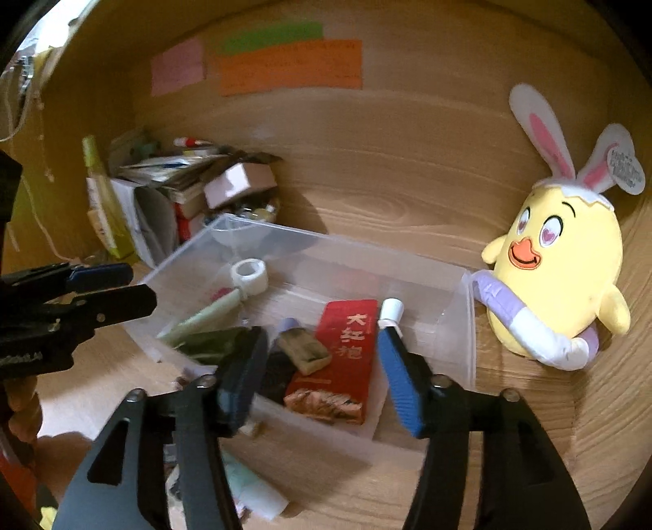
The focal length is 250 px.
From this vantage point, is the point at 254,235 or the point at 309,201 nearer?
the point at 254,235

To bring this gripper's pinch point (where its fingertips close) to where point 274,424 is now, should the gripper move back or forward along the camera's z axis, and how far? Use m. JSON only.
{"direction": "forward", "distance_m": 0.037}

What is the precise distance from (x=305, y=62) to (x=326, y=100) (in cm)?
5.8

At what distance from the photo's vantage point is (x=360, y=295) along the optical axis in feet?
0.832

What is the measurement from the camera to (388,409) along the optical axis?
0.175 meters

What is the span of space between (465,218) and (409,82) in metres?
0.176

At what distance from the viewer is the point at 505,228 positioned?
25.4 cm

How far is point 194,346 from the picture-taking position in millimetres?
182

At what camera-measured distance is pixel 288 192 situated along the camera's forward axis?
1.134 feet

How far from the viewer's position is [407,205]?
0.295 m

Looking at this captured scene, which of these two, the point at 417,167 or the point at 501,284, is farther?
the point at 417,167

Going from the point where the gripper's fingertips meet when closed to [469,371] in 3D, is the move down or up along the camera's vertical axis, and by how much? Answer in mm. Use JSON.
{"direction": "down", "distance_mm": 23}

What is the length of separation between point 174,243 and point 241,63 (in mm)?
272

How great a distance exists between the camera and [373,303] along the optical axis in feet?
0.791

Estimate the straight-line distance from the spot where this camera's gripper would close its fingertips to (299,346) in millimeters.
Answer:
58

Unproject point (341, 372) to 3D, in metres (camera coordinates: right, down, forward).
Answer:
(0.014, 0.073, 0.170)

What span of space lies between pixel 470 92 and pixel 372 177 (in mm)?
164

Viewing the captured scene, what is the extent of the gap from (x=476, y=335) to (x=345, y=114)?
288mm

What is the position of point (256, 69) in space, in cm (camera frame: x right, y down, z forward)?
(-8.6, -26.4, 24.5)

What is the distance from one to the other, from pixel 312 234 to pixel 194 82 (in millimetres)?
325

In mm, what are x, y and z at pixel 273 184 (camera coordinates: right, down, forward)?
(-67, -120, 333)

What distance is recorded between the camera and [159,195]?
0.876 ft

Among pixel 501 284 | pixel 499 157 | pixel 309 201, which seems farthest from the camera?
pixel 309 201

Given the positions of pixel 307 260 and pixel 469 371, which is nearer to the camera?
pixel 469 371

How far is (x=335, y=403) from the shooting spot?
0.485ft

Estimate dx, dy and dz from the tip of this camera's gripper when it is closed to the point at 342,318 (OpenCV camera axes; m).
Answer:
(0.018, 0.009, 0.104)

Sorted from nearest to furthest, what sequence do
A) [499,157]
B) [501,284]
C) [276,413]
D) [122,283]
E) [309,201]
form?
[276,413]
[122,283]
[501,284]
[499,157]
[309,201]
